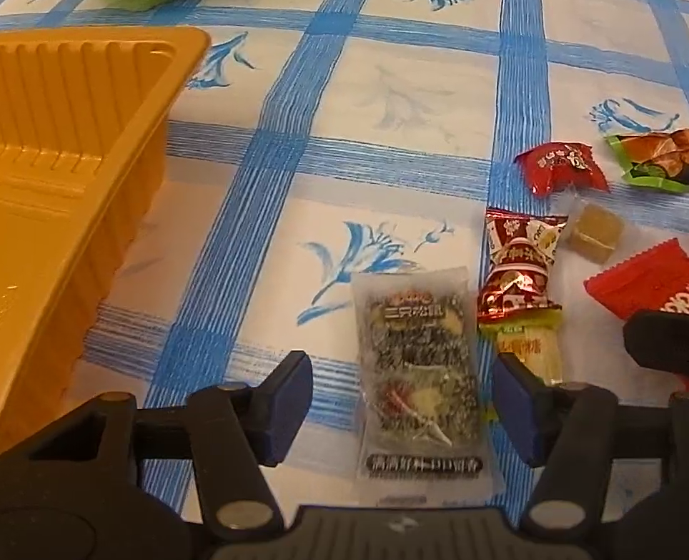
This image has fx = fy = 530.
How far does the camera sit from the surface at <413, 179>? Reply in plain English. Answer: Roughly 23.2 cm from the viewpoint.
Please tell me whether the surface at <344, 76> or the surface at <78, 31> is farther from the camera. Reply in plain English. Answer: The surface at <344, 76> is deeper.
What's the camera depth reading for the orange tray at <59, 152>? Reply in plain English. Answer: I'd estimate 25.6 cm.
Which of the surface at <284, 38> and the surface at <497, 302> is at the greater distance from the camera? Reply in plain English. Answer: Looks like the surface at <284, 38>.
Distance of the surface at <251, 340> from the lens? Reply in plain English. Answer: Approximately 19.8 cm.
